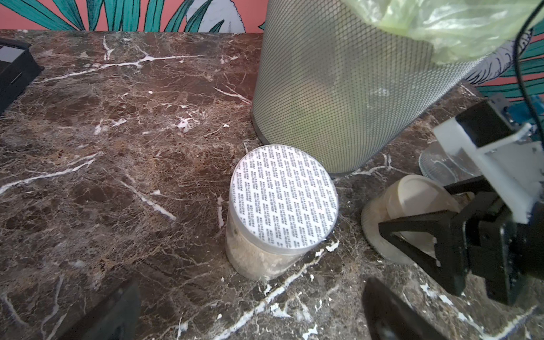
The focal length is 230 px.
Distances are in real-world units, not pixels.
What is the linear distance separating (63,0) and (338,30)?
19.70 inches

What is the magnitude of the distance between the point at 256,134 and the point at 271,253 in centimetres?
22.6

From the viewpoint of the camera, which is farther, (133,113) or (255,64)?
(255,64)

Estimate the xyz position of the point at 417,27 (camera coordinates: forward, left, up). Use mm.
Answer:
(149, -89, 83)

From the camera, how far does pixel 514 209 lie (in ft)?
0.629

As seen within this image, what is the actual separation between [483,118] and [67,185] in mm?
415

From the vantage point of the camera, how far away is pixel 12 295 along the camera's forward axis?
0.187 meters

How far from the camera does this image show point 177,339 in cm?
20.8

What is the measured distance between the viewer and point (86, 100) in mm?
309

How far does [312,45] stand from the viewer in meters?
0.216

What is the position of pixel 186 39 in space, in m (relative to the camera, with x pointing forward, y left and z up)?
(0.440, 0.175, 0.250)

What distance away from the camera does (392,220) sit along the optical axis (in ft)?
0.856

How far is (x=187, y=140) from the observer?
0.319 m

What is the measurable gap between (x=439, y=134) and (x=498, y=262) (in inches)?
3.96

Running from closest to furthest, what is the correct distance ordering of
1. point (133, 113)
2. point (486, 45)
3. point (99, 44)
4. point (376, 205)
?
point (486, 45) < point (376, 205) < point (133, 113) < point (99, 44)

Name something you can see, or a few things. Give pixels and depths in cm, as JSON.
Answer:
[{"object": "squat jar", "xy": [412, 206], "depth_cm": 25.6}, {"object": "white dotted lid", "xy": [283, 195], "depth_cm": 17.0}]

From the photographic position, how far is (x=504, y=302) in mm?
198

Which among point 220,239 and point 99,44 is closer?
point 220,239
